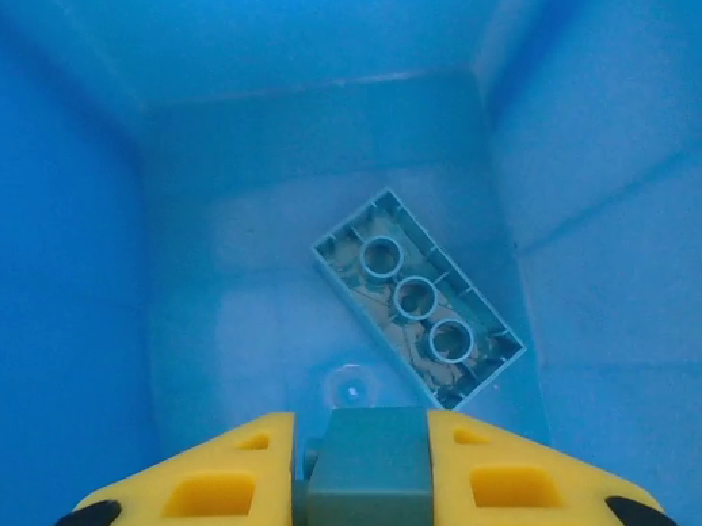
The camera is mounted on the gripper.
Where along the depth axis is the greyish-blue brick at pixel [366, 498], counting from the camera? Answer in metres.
0.069 m
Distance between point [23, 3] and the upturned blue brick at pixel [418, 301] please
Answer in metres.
0.126 m
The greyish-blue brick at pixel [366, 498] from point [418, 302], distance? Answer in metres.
0.094 m
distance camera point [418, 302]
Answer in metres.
0.160 m
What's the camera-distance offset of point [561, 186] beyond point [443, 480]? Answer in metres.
0.073 m
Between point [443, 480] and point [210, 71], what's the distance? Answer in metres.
0.147 m
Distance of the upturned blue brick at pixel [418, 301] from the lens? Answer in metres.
0.160 m
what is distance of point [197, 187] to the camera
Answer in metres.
0.183 m
